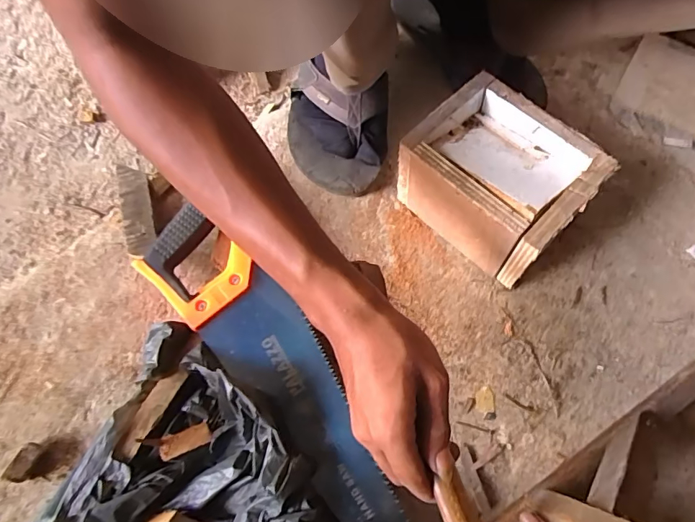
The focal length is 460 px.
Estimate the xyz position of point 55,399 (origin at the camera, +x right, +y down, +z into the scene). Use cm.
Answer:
(-27.8, 13.2, 45.4)

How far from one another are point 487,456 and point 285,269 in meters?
0.259

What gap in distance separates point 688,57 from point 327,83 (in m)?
0.445

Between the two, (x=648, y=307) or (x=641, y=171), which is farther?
(x=641, y=171)

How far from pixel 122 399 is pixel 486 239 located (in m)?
0.380

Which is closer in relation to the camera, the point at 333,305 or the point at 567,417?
the point at 333,305

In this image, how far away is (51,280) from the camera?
1.663ft

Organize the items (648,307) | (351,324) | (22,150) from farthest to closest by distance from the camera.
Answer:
1. (22,150)
2. (648,307)
3. (351,324)

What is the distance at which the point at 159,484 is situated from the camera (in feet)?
1.253

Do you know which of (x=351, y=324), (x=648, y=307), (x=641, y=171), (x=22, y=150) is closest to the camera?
(x=351, y=324)

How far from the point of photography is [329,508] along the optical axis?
0.365 meters

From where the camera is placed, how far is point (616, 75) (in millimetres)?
558

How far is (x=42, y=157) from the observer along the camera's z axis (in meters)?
0.619

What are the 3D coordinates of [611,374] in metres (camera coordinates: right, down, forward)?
(0.255, 0.109, 0.426)

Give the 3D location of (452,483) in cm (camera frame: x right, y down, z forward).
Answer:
(7.1, 14.9, 30.3)

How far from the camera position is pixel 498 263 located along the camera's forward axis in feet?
1.449

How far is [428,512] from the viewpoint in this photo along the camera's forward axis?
393 millimetres

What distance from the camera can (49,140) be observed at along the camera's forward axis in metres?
0.627

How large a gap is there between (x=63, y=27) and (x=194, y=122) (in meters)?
0.089

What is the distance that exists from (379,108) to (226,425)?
36.0 centimetres

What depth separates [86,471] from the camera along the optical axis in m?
0.397

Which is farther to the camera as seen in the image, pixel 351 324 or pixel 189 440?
pixel 189 440

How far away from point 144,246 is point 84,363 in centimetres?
12.7
